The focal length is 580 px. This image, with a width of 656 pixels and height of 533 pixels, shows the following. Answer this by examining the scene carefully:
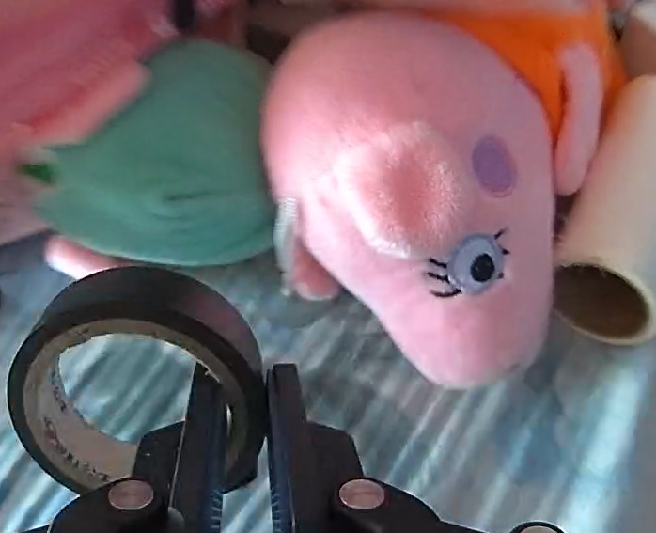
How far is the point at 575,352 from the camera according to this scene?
0.174 metres

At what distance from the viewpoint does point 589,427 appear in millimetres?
162

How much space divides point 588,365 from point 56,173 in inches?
6.74

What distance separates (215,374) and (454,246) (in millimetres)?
59

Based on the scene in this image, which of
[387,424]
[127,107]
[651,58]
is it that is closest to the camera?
[127,107]

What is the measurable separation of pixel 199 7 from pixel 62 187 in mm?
65

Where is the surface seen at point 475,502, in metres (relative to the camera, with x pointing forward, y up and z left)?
(0.155, -0.068, -0.044)

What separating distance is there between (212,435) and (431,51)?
0.328ft

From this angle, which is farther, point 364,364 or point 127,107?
point 364,364

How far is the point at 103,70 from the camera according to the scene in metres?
0.149

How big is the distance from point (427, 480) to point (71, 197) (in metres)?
0.130

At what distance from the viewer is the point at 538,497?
0.502 ft

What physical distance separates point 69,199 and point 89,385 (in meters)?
0.061

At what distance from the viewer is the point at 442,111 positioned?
0.422ft

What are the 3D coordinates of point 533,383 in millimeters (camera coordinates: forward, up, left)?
(172, -37, -65)

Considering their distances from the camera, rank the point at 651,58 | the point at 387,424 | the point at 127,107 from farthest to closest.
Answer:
1. the point at 651,58
2. the point at 387,424
3. the point at 127,107

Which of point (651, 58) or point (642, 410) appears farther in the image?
point (651, 58)

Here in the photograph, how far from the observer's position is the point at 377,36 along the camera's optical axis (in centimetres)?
13.4

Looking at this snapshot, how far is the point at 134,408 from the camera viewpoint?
0.169m

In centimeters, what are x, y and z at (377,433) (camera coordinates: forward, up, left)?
(16.8, -5.0, -1.6)

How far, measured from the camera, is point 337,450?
9.5 cm

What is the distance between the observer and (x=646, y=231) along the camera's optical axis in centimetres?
14.5

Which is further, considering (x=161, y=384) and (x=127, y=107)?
(x=161, y=384)
